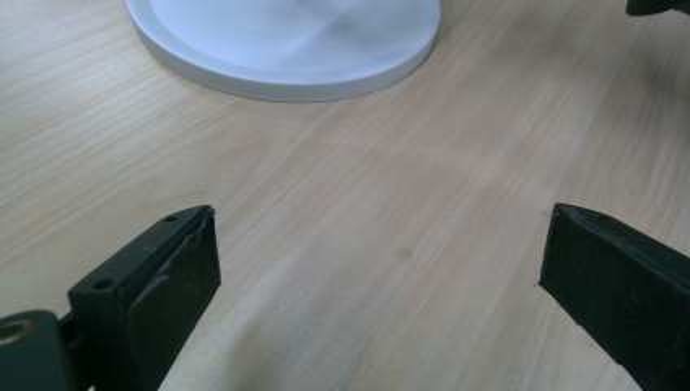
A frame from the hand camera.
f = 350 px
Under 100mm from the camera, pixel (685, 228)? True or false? false
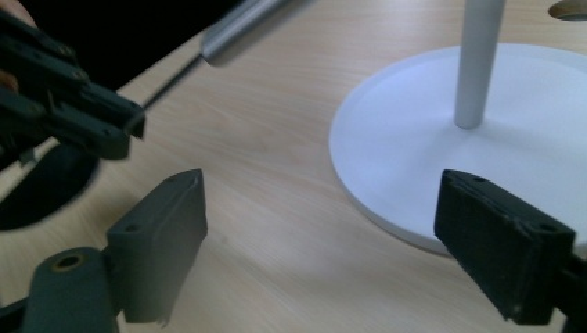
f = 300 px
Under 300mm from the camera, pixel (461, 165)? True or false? true
